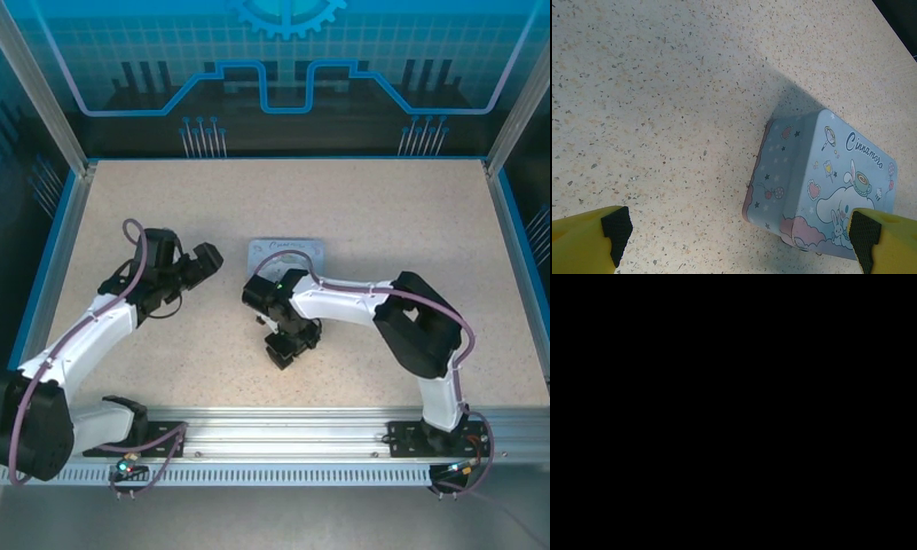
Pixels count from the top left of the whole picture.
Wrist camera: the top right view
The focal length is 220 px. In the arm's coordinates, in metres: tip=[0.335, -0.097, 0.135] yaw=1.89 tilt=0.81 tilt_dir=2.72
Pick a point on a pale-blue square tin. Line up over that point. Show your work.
Pale-blue square tin: at (826, 182)
Spot straight below the gripper: (656, 185)
Gap right in the image: about 0.133 m
Gap up in the image: about 0.001 m
Image right, in the arm's axes = (cos(yaw), sin(yaw)) = (cos(1.89), sin(1.89)) = (-0.314, 0.949)
Image up, in the arm's axes = (-sin(yaw), cos(yaw)) = (-0.949, -0.314)
Move = gap right * image right + gap up * image up = 0.133 * (-0.314, 0.949) + 0.001 * (-0.949, -0.314) = (-0.043, 0.126) m
Target = tip + move = (0.335, -0.097) + (-0.043, 0.126) = (0.292, 0.029) m
Distance to move = sqrt((-0.043)^2 + 0.126^2) = 0.133 m
Already lined up (within 0.02 m)? 0.133 >= 0.02, so no
